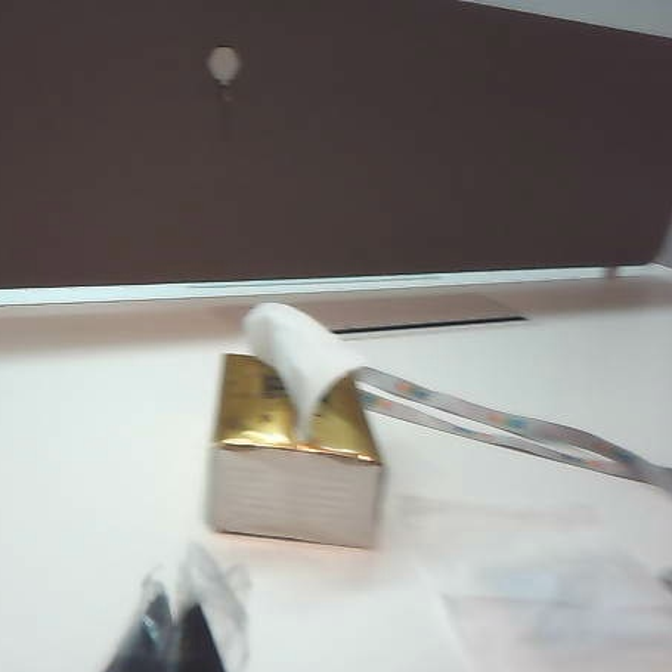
Please find the distance between the gold box at column 276, row 483 and the gripper's fingertips. 11.1 in
